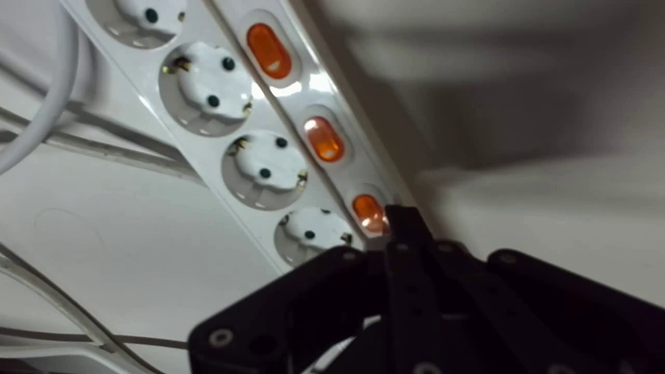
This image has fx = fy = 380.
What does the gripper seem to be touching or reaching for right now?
Its tip is at the lowest visible switch on the power strip, appearing to touch it.
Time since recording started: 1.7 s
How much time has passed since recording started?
1.7 s
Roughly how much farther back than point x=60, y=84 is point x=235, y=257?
About 6.5 cm
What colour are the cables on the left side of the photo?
The cables on the left look white or grey.
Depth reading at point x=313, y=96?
About 15.5 cm
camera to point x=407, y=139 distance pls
About 20.0 cm
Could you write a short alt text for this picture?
A black robotic gripper reaches toward a switch on a white power strip with several round sockets.
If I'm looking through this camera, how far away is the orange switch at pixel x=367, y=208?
About 17.4 cm
